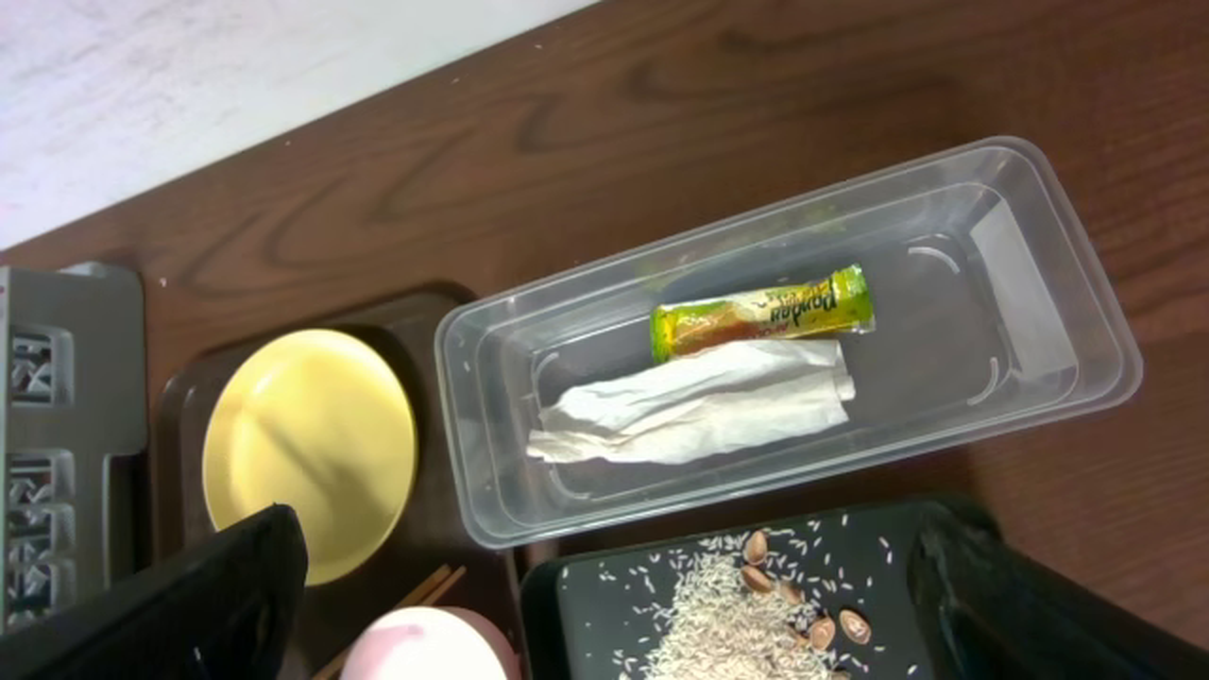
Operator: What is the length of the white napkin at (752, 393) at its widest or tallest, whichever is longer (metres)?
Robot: 0.194 m.
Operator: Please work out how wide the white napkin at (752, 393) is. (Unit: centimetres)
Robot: 6.2 cm.
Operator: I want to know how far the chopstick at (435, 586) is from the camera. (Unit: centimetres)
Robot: 42.1 cm.
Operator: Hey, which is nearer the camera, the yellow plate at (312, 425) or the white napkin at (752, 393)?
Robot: The white napkin.
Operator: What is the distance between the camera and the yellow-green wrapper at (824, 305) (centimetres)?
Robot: 36.4 cm.
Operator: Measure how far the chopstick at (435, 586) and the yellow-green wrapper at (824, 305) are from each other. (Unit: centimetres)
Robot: 31.7 cm.
